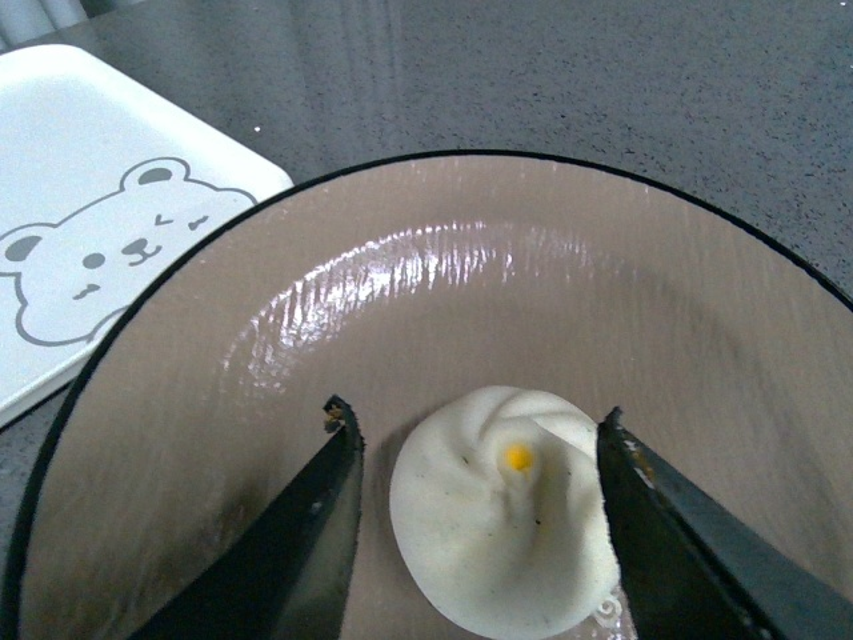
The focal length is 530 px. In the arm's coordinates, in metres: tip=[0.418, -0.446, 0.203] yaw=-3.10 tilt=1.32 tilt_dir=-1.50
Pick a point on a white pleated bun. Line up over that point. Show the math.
White pleated bun: pixel (507, 512)
Where the gripper would land: (473, 483)
Gap right in the picture ≈ 0.007 m
Gap up in the picture ≈ -0.006 m
Picture right, in the arm's axes = (cos(yaw), sin(yaw)) = (cos(-3.10), sin(-3.10)) = (-0.999, -0.042)
Picture up, in the arm's axes = (-sin(yaw), cos(yaw)) = (0.042, -0.999)
Move = gap right × picture right + gap up × picture up = 0.007 × (-0.999, -0.042) + (-0.006) × (0.042, -0.999) = (-0.007, 0.006) m
Goal = tip + move = (0.418, -0.446) + (-0.007, 0.006) = (0.411, -0.440) m
Length of the move = √((-0.007)² + 0.006²) = 0.009 m
Lined up to begin with (within 0.02 m)? 0.009 < 0.02, so yes
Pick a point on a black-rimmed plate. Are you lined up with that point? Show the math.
Black-rimmed plate: pixel (533, 295)
Where the gripper would land: (473, 483)
Gap right in the picture ≈ 0.025 m
Gap up in the picture ≈ 0.082 m
Picture right, in the arm's axes = (cos(yaw), sin(yaw)) = (cos(-3.10), sin(-3.10)) = (-0.999, -0.042)
Picture up, in the arm's axes = (-sin(yaw), cos(yaw)) = (0.042, -0.999)
Move = gap right × picture right + gap up × picture up = 0.025 × (-0.999, -0.042) + 0.082 × (0.042, -0.999) = (-0.022, -0.083) m
Goal = tip + move = (0.418, -0.446) + (-0.022, -0.083) = (0.396, -0.529) m
Length of the move = √((-0.022)² + (-0.083)²) = 0.086 m
Lined up (within 0.02 m)? 0.086 ≥ 0.02, so no
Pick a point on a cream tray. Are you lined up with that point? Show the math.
Cream tray: pixel (93, 227)
Where the gripper would land: (473, 483)
Gap right in the picture ≈ -0.177 m
Gap up in the picture ≈ 0.162 m
Picture right, in the arm's axes = (cos(yaw), sin(yaw)) = (cos(-3.10), sin(-3.10)) = (-0.999, -0.042)
Picture up, in the arm's axes = (-sin(yaw), cos(yaw)) = (0.042, -0.999)
Move = gap right × picture right + gap up × picture up = -0.177 × (-0.999, -0.042) + 0.162 × (0.042, -0.999) = (0.184, -0.154) m
Goal = tip + move = (0.418, -0.446) + (0.184, -0.154) = (0.602, -0.600) m
Length of the move = √(0.184² + (-0.154)²) = 0.240 m
Lined up (within 0.02 m)? 0.240 ≥ 0.02, so no
